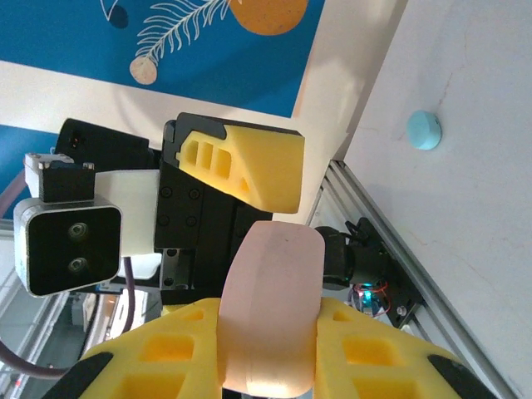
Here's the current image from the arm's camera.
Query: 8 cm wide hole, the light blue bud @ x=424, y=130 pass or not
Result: Yes
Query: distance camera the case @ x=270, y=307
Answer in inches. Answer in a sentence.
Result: Measured from the camera, the case @ x=270, y=307 is 3.1 in away.
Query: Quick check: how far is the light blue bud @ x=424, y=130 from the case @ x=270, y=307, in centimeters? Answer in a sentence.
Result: The case @ x=270, y=307 lies at a distance from the light blue bud @ x=424, y=130 of about 44.3 cm.
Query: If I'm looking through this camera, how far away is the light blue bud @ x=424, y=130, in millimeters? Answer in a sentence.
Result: The camera sees the light blue bud @ x=424, y=130 at a depth of 445 mm.
